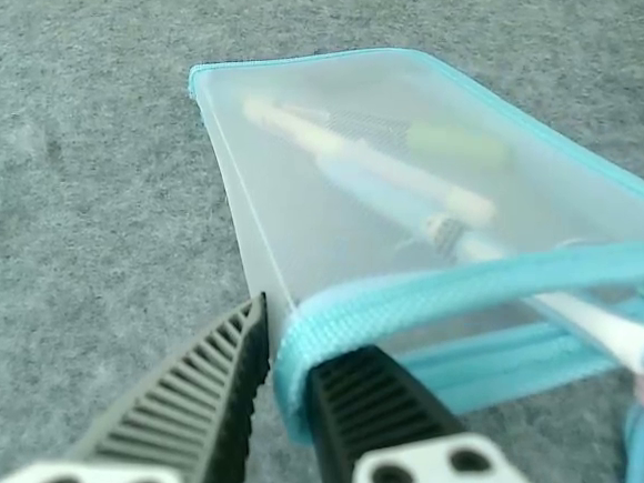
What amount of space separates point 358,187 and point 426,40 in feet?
0.370

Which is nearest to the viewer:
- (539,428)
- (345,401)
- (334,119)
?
(345,401)

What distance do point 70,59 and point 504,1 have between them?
0.776 feet

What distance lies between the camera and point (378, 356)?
0.333ft

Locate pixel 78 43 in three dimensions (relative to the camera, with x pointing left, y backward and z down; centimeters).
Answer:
(12.9, -26.6, -10.5)

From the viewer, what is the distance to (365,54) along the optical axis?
26.3 centimetres

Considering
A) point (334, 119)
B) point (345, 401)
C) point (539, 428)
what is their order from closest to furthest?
point (345, 401) < point (539, 428) < point (334, 119)

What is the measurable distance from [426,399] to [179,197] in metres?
0.163

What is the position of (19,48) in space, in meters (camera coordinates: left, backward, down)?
(0.160, -0.265, -0.102)

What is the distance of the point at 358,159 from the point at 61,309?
13.4 centimetres

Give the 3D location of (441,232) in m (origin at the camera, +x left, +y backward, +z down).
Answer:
(-0.047, -0.197, -0.003)

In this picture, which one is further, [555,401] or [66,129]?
[66,129]

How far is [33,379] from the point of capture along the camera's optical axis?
0.614 ft

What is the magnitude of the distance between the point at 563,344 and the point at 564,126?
0.139 m

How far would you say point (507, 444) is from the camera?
17.7cm

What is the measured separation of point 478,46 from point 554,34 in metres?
0.043

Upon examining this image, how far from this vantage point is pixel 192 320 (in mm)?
196

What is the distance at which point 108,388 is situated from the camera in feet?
0.609

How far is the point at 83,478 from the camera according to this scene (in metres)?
0.072

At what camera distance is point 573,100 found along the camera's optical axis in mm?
247

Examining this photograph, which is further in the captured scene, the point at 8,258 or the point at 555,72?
the point at 555,72

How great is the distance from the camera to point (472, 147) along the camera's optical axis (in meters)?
0.220

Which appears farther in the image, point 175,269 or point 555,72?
point 555,72
